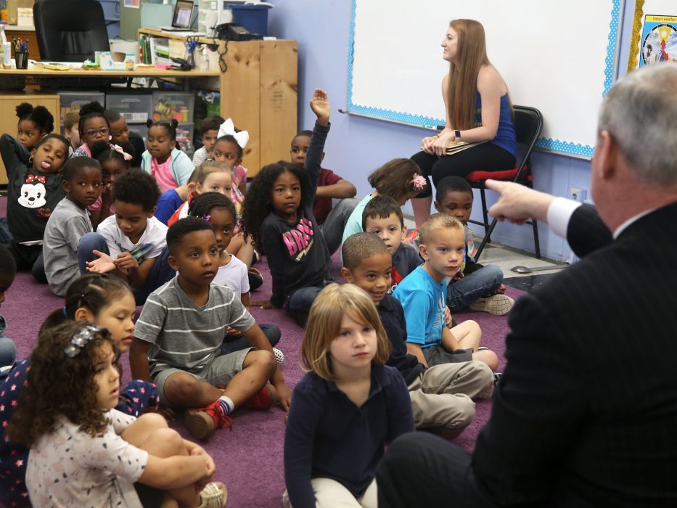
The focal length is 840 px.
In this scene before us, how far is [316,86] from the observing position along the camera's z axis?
6.32m

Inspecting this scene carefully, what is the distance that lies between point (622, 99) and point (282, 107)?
542 cm

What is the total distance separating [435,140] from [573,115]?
2.34 ft

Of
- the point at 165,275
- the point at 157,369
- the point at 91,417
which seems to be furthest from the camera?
the point at 165,275

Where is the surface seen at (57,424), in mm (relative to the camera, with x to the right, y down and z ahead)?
(-553, 335, 1665)

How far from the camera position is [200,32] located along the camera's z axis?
6.64 m

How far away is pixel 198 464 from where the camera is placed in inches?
71.9

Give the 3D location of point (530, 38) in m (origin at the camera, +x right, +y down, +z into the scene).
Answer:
(1.01, -1.14, 4.43)

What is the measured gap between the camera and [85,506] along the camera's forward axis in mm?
1721

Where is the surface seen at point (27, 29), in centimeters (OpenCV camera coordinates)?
(-282, -204, 770)

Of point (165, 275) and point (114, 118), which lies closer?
point (165, 275)

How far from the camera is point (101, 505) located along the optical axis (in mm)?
1744

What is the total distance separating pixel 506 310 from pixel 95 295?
1975mm

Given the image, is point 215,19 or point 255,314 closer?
point 255,314

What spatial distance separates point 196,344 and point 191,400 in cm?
17

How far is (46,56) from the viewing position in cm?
658

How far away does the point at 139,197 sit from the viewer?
3259mm

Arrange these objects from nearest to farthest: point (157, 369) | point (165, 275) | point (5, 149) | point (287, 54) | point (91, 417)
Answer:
point (91, 417) < point (157, 369) < point (165, 275) < point (5, 149) < point (287, 54)

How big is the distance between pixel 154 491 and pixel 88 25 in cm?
572

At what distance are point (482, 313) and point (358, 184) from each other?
251 centimetres

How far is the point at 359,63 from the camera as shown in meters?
5.77

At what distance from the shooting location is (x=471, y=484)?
1.30m
